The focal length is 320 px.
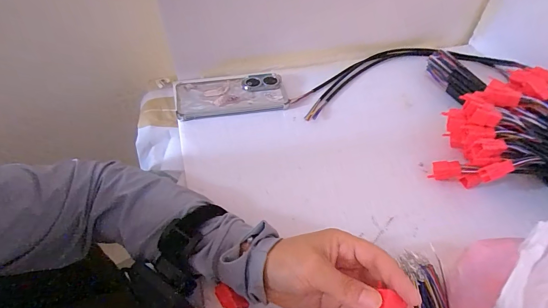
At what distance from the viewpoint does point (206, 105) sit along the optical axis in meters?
0.471

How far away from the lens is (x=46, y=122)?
60.8 cm

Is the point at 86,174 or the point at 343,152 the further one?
the point at 343,152

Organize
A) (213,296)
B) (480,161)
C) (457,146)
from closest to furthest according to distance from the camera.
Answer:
(213,296) < (480,161) < (457,146)

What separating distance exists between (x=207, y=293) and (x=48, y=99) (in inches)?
19.71

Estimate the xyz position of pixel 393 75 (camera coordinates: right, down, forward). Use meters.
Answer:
(0.203, -0.135, 0.543)

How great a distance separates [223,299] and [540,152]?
39.0cm

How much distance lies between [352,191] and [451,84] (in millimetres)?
267

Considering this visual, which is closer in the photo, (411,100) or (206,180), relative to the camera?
(206,180)

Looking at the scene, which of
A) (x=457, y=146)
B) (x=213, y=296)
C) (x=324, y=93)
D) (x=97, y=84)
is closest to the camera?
(x=213, y=296)

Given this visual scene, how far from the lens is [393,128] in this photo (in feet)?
1.536

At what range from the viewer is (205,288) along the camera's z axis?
1.040ft

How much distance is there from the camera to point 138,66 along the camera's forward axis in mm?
551

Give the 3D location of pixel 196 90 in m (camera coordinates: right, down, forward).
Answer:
(-0.119, -0.097, 0.489)

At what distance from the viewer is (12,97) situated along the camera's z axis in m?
0.572

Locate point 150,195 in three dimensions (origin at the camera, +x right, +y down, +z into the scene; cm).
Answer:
(-12.4, 4.2, 32.1)

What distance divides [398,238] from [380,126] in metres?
0.175

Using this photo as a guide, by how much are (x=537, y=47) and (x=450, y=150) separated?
12.83 inches

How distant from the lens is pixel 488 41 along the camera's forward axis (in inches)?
23.66

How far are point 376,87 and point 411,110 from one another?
0.066 m

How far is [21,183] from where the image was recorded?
0.289 m

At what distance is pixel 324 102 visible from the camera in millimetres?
493
